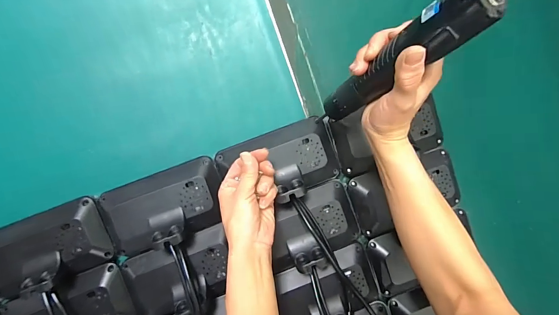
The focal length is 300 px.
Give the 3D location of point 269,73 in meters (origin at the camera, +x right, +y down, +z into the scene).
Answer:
(-0.014, -0.119, 0.428)

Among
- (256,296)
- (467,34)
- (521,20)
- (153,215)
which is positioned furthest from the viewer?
(521,20)

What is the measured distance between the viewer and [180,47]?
41.5 centimetres

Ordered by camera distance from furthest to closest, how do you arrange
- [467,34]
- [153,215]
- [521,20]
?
1. [521,20]
2. [153,215]
3. [467,34]

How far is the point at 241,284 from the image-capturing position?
1.072ft

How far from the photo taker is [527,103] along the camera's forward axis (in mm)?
479

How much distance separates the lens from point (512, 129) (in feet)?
1.610

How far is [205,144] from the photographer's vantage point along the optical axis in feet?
1.371

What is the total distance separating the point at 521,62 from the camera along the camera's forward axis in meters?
0.476

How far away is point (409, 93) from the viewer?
0.830ft

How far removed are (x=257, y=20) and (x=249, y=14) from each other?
1.4 centimetres

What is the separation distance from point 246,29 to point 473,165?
17.58 inches

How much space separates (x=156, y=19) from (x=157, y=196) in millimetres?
239

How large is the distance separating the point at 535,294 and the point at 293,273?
41.3cm

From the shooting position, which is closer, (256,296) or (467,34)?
(467,34)

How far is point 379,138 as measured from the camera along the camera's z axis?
0.306m

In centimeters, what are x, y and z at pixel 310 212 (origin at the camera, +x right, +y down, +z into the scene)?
(4.1, 7.4, 40.2)

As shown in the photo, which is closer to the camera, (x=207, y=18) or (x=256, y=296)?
(x=256, y=296)

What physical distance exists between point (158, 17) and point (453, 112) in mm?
500

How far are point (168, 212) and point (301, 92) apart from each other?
0.802 ft

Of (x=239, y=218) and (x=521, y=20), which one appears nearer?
(x=239, y=218)

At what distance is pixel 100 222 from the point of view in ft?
1.308

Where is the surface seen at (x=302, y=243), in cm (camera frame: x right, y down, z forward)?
(3.1, 11.5, 40.0)
